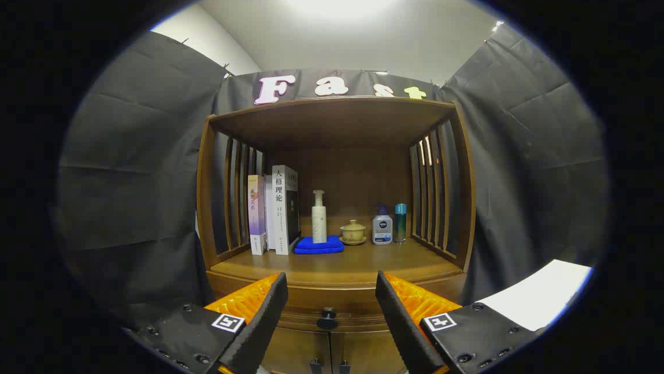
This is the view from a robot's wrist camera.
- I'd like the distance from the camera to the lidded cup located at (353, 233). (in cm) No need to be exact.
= 54
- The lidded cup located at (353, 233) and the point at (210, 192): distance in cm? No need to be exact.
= 41
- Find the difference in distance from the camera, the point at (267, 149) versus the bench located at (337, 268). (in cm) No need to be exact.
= 26
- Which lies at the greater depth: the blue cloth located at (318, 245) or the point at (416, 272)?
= blue cloth located at (318, 245)
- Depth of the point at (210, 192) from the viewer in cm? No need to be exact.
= 35
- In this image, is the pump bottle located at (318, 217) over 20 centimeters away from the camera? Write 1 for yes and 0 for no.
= 1
